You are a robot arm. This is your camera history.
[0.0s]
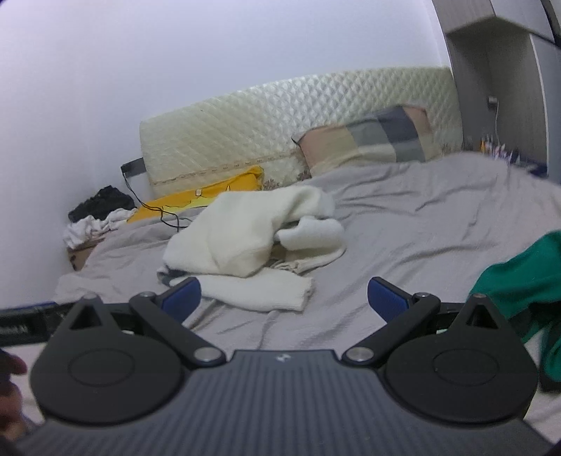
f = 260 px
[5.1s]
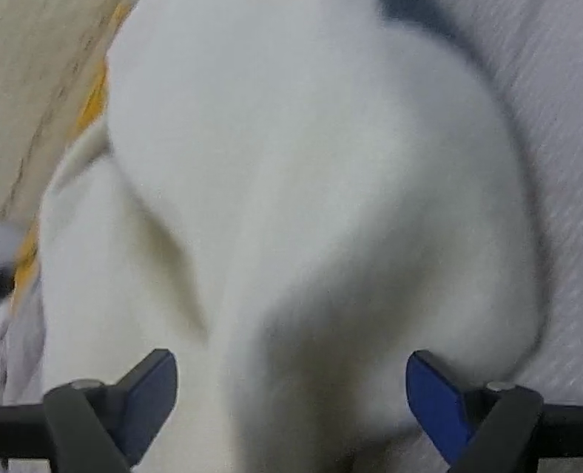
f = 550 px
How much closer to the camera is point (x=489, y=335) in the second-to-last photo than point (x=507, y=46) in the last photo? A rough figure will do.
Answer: 12 cm
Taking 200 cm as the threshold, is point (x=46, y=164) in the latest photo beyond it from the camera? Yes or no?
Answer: No
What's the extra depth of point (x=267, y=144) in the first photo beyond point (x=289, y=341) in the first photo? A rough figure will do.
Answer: 93 cm
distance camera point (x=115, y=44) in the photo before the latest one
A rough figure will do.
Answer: 111 cm
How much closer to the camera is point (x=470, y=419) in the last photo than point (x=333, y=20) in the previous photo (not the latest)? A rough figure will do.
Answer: 106 cm
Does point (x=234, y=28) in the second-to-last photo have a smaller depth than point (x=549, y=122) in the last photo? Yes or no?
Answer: No
